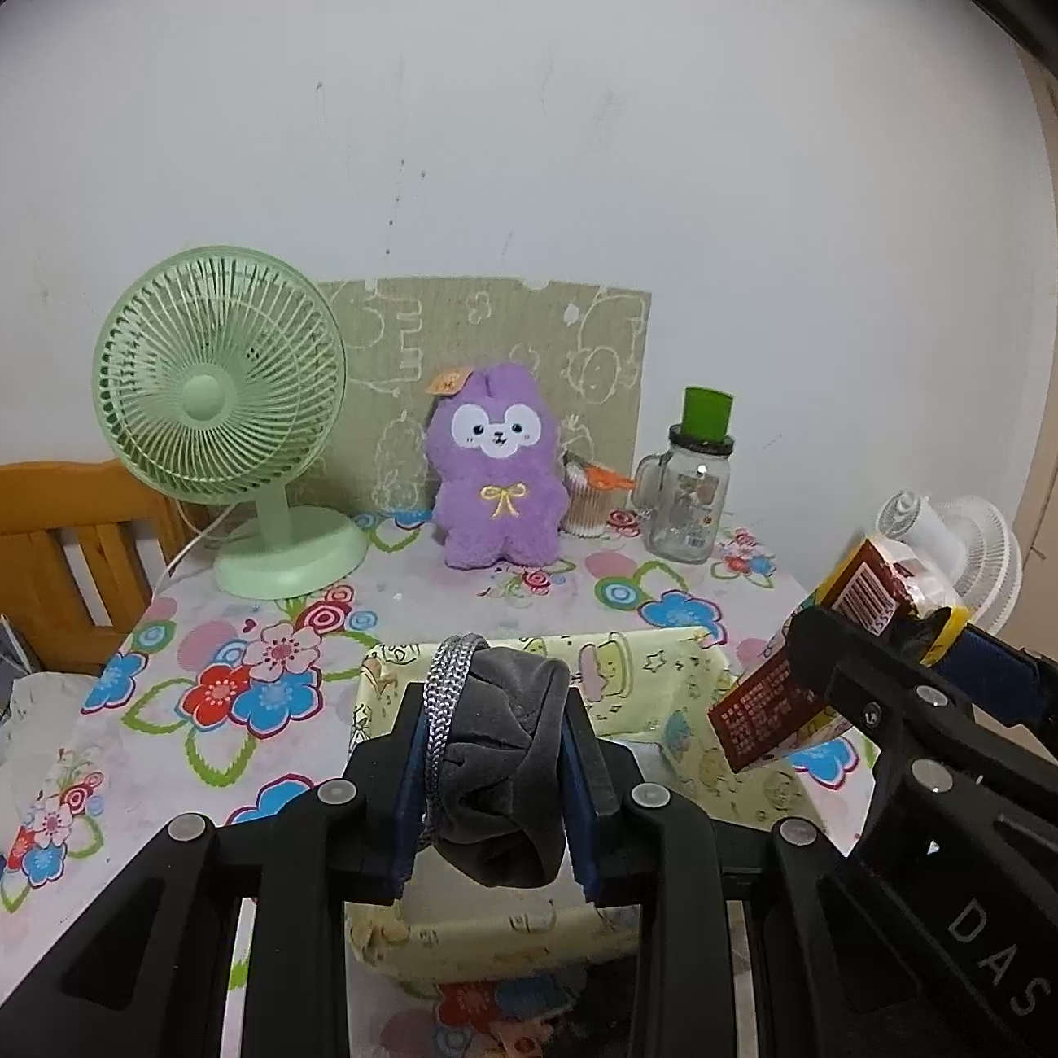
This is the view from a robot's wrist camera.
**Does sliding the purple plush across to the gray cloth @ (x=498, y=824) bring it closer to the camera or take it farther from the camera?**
Closer

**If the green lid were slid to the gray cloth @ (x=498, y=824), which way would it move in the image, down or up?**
Down

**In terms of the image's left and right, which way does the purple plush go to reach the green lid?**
Right

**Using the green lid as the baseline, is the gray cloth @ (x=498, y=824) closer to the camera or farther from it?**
Closer

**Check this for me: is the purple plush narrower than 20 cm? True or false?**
True

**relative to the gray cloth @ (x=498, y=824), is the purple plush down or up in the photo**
Up

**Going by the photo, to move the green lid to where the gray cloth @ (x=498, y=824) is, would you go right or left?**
Left

